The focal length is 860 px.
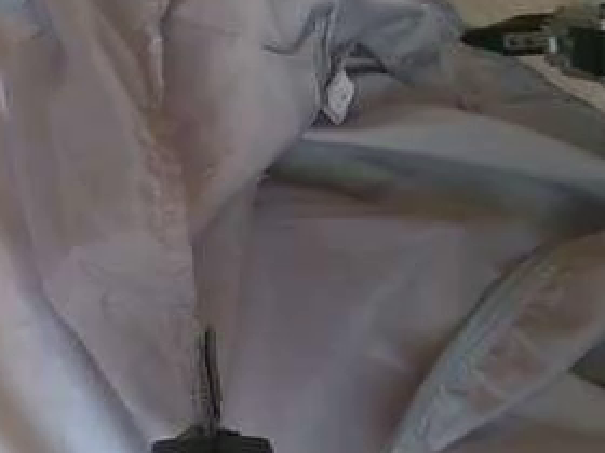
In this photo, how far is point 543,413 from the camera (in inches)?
12.09

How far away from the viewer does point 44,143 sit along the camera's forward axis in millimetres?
282

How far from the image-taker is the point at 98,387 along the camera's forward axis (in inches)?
10.11

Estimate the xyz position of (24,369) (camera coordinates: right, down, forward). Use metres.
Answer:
(-0.082, 0.042, 0.242)

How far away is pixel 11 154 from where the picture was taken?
11.31 inches

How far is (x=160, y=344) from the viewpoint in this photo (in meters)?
0.255

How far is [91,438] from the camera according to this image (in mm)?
245

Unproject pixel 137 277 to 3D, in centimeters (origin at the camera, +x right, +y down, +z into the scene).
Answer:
(-5.1, 1.6, 26.0)

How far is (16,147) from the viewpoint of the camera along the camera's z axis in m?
0.286

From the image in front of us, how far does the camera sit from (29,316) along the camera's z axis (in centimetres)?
25.5

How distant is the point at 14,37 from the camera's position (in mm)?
354
